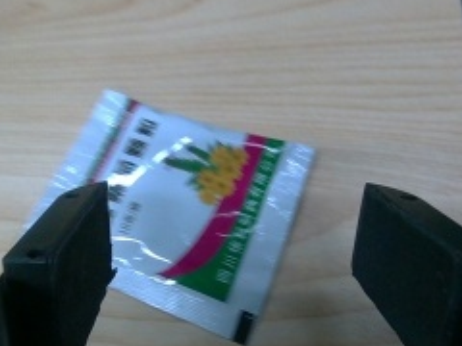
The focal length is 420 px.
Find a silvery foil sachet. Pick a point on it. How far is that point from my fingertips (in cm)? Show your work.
Where the fingertips would meet: at (224, 218), depth ~ 11.2 cm
Silvery foil sachet: at (189, 218), depth ~ 14.3 cm
Ahead = object depth - fingertip depth = 14.3 - 11.2 = 3.1 cm
Right of the fingertips ~ -1.0 cm
Down from the fingertips ~ 0.2 cm
Straight-line distance = sqrt(ahead**2 + right**2 + down**2) = sqrt(3.1**2 + (-1.0)**2 + 0.2**2) = 3.3 cm
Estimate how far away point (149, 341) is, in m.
0.130
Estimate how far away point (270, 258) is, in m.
0.134
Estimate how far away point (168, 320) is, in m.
0.132
